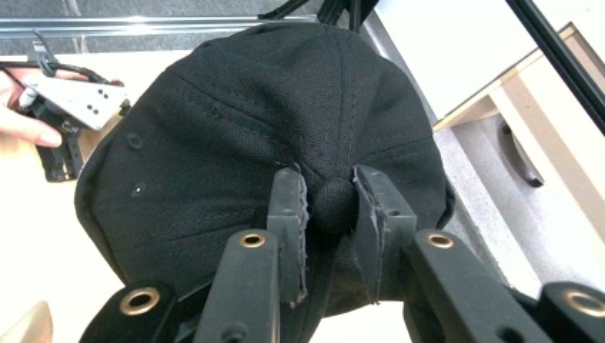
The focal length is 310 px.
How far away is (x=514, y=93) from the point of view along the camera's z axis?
1.251m

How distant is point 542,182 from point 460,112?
2.342 ft

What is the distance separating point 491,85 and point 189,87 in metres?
1.467

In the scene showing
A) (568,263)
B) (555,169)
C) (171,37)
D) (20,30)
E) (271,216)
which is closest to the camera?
(271,216)

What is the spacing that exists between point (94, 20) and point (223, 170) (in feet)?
4.665

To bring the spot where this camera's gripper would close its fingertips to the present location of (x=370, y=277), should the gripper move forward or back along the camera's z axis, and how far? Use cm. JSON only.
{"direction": "back", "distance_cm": 2.6}

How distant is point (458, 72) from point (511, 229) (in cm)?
81.0

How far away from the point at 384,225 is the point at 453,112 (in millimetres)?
1591

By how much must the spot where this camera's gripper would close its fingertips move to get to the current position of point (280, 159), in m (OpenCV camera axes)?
(-0.017, -0.011, 0.005)

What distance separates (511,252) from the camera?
1.454 meters

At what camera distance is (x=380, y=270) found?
80 mm

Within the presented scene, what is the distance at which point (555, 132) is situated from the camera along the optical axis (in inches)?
46.10

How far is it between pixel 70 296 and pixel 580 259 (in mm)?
2141

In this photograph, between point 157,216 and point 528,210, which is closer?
point 157,216

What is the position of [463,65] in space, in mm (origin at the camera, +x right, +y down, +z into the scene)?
(709, -467, 1358)

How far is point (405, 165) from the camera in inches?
5.35

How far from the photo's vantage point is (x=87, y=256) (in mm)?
362

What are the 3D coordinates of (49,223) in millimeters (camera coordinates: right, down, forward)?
(-297, 62, 362)

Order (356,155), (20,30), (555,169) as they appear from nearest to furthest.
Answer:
(356,155), (20,30), (555,169)

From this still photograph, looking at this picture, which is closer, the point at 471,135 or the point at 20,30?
the point at 20,30

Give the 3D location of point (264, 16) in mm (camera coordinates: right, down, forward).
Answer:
(-182, -753, 1506)

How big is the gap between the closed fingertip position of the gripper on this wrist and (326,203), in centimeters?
1.1

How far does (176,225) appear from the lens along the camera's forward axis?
128mm

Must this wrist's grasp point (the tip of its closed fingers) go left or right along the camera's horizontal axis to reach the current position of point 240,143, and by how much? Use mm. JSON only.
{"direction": "left", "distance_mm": 33}

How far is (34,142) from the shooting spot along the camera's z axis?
316 millimetres

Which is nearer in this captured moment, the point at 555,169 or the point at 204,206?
the point at 204,206

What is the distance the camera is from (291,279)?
8.0 centimetres
